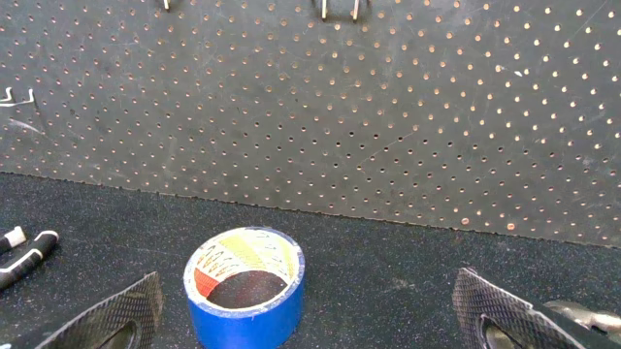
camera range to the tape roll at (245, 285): 29 centimetres.
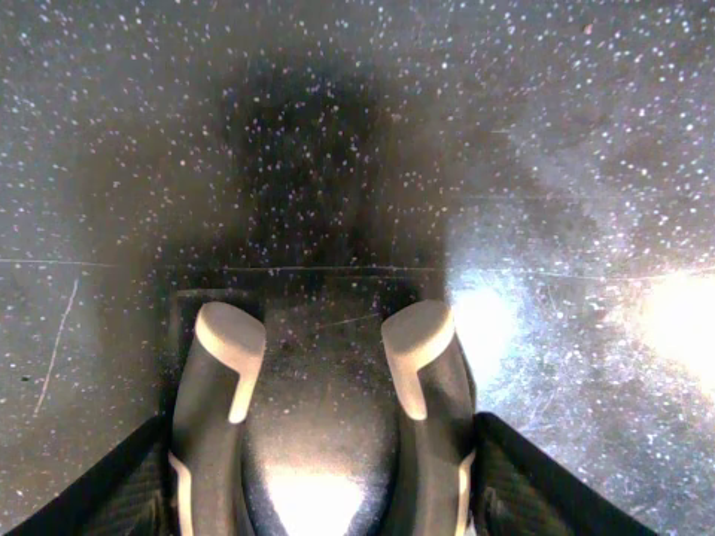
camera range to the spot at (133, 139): 8 centimetres.
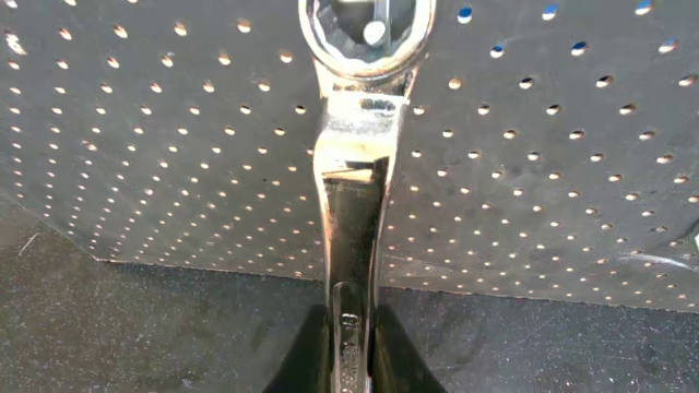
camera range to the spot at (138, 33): 14 centimetres.
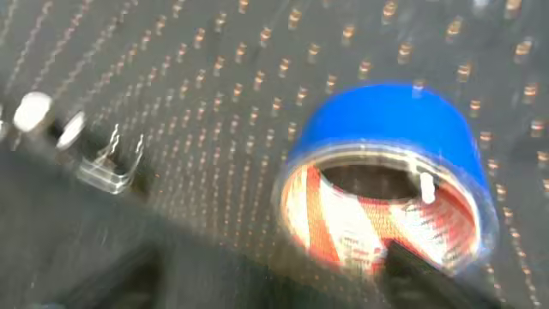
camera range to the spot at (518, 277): 18 centimetres.
